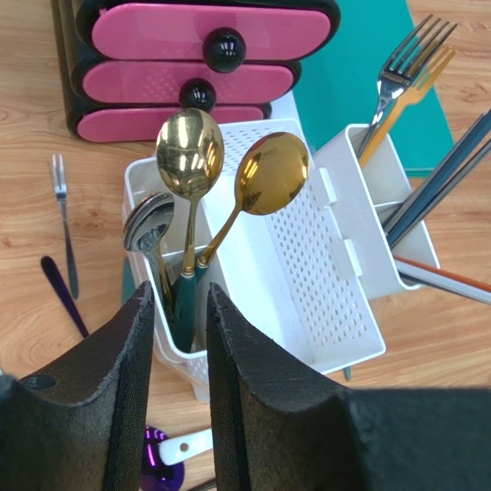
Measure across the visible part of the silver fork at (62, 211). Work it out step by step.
Real size ≈ 13.3 cm
Opposite edges: (56, 153), (73, 297)
Size in the image = sqrt((73 - 56)^2 + (297 - 153)^2) = 145 px
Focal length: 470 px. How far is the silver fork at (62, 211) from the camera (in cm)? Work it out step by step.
Distance from the camera = focal length * real size / size in the image = 470 * 13.3 / 145 = 43.1 cm
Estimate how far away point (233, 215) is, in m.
0.27
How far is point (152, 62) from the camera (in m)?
0.35
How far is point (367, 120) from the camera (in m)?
0.54
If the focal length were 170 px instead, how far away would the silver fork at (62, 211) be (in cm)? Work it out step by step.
Distance from the camera = focal length * real size / size in the image = 170 * 13.3 / 145 = 15.6 cm
